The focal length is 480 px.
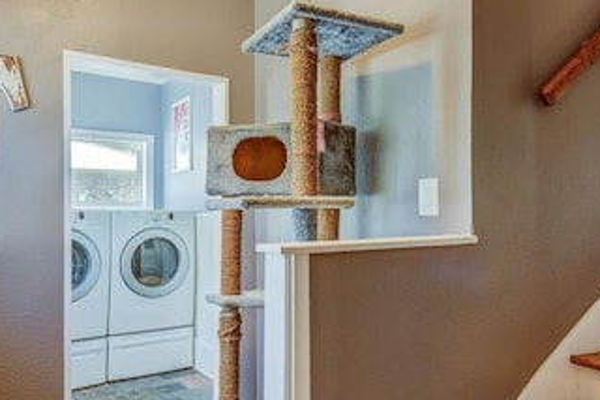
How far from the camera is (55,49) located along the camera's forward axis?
83.8 inches

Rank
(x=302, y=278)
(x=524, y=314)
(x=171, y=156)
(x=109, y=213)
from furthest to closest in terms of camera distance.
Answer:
1. (x=171, y=156)
2. (x=109, y=213)
3. (x=524, y=314)
4. (x=302, y=278)

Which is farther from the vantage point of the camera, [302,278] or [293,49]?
[293,49]

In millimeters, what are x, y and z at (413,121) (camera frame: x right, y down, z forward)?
(402, -270, 1759)

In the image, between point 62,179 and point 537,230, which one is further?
point 62,179

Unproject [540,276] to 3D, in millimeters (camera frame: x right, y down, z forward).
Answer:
(842, 276, 1683)

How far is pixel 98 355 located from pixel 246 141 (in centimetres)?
247

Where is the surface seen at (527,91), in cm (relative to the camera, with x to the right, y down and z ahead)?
(76, -35, 167)

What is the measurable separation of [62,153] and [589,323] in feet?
7.29

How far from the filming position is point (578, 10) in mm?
1839

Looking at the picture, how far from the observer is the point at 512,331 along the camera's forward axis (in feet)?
5.27

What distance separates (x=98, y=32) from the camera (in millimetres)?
2240

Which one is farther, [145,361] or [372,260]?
[145,361]

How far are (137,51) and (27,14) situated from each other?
0.46 meters

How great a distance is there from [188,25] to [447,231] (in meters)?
1.70

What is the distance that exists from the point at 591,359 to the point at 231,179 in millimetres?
1454

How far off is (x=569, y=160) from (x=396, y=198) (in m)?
0.62

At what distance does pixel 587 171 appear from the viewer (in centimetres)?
182

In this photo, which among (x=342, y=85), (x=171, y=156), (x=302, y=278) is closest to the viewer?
(x=302, y=278)

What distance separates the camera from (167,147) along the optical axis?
464 centimetres

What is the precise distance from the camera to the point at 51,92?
2102 millimetres

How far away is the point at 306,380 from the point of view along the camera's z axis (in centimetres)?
120

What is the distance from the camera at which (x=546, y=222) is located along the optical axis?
170cm
